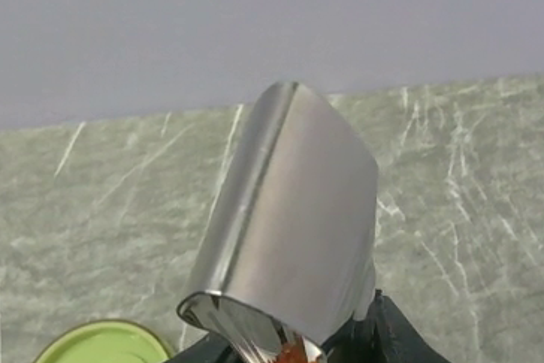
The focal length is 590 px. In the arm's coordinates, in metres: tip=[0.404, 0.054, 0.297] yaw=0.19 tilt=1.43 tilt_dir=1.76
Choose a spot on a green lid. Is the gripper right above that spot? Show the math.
Green lid: pixel (97, 357)
Where the gripper would land: (318, 308)
Offset right in the picture: about -0.173 m
Offset up in the picture: about 0.086 m, ignoring height (the point only appears below the landing spot because of the viewpoint)
Picture right, in the arm's axes = (cos(yaw), sin(yaw)) = (cos(0.19), sin(0.19)) = (0.982, 0.189)
Picture up, in the arm's axes = (-sin(yaw), cos(yaw)) = (-0.189, 0.982)
Move = offset right * picture right + offset up * picture up = -0.173 * (0.982, 0.189) + 0.086 * (-0.189, 0.982) = (-0.186, 0.052) m
Goal = tip + move = (0.404, 0.054) + (-0.186, 0.052) = (0.218, 0.106) m
Length of the move = sqrt((-0.186)^2 + 0.052^2) = 0.193 m
Lined up (within 0.02 m)? 0.193 >= 0.02, so no
